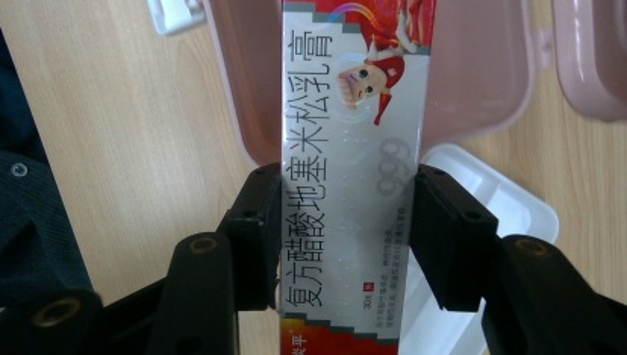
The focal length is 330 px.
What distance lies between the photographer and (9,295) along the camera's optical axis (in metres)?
0.350

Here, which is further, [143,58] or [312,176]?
[143,58]

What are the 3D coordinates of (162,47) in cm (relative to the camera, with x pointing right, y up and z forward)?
(-12.1, 10.5, 26.3)

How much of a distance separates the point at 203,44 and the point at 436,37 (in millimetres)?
201

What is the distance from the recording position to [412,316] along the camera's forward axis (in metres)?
0.335

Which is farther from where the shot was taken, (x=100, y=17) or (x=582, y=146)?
(x=582, y=146)

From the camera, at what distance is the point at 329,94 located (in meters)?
0.087

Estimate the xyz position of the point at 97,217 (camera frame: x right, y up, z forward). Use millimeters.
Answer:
(-181, -34, 274)

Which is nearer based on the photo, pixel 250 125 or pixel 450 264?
pixel 450 264

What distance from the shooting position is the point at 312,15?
0.083m

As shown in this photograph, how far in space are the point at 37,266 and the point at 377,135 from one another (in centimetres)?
40.8

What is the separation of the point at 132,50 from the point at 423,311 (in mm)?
358

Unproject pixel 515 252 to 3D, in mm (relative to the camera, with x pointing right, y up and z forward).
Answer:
(41, -15, 66)

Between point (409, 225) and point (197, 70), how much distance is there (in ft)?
0.779

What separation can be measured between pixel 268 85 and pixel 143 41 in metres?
0.105

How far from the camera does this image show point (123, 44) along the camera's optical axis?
0.259m

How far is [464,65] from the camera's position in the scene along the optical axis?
298mm

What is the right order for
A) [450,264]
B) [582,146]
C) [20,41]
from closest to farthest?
1. [450,264]
2. [20,41]
3. [582,146]

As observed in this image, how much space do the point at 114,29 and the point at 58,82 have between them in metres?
0.061

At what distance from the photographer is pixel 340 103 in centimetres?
8.8

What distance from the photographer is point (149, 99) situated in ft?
0.878

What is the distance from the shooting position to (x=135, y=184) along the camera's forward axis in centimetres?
27.5

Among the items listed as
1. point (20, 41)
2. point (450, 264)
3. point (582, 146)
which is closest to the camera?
point (450, 264)
